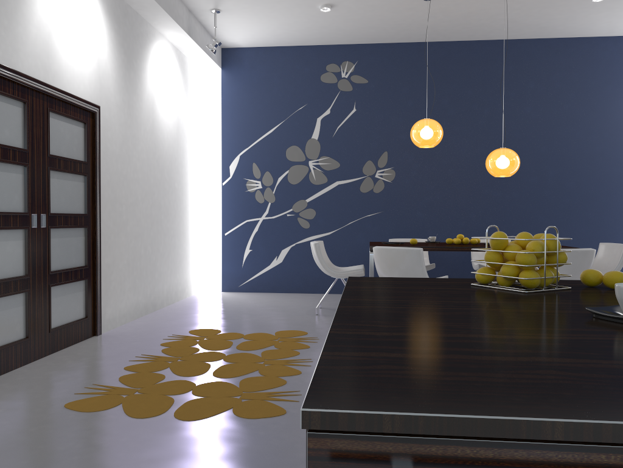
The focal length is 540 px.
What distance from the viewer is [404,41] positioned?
24.4ft

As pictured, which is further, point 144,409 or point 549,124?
point 549,124

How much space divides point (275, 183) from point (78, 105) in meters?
3.53

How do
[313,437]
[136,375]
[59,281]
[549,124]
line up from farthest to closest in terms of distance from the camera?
1. [549,124]
2. [59,281]
3. [136,375]
4. [313,437]

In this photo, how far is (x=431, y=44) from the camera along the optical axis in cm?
742

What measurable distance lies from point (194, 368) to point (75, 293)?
146cm

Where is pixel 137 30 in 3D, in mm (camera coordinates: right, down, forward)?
(-1816, -2121, 5640)

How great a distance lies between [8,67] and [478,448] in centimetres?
400

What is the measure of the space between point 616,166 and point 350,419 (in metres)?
7.87

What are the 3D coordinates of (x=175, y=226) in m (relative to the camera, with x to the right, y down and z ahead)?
(-1.71, -0.10, 6.78)

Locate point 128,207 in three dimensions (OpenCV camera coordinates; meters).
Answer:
(-1.85, -0.27, 5.45)

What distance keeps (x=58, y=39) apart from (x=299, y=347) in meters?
3.08

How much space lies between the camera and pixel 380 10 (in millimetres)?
6331

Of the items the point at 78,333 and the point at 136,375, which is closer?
the point at 136,375

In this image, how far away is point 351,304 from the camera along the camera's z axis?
121 centimetres

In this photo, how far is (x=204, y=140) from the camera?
7963 millimetres

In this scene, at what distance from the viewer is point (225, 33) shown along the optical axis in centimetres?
714

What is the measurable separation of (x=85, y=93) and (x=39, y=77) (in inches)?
25.6

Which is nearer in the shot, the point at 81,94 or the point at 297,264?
the point at 81,94

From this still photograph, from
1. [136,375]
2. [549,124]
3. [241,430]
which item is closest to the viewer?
[241,430]

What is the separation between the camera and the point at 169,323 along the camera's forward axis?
5442 mm

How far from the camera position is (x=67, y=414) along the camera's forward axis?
2.89 meters

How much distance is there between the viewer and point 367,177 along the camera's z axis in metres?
7.56
